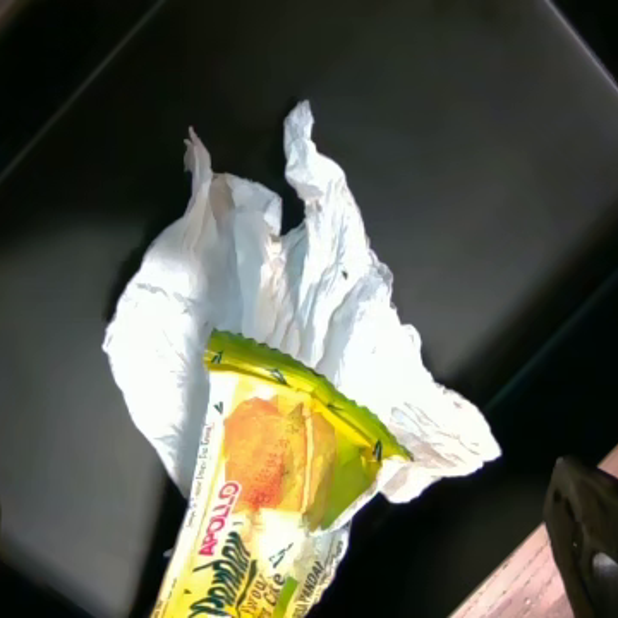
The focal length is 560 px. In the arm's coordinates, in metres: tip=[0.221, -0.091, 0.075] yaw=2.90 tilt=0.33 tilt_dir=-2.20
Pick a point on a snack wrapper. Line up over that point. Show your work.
Snack wrapper: at (294, 452)
Going straight down, the gripper lands at: (240, 434)
Gap right in the picture ≈ 0.014 m
Gap up in the picture ≈ -0.007 m
Picture right, in the arm's axes = (cos(yaw), sin(yaw)) = (cos(2.90), sin(2.90)) = (-0.971, 0.239)
Picture up, in the arm's axes = (-sin(yaw), cos(yaw)) = (-0.239, -0.971)
Move = gap right × picture right + gap up × picture up = 0.014 × (-0.971, 0.239) + (-0.007) × (-0.239, -0.971) = (-0.012, 0.010) m
New position = tip + move = (0.221, -0.091) + (-0.012, 0.010) = (0.209, -0.081) m
Length of the move = √((-0.012)² + 0.010²) = 0.016 m
Lined up to begin with (within 0.02 m)? 0.016 < 0.02, so yes
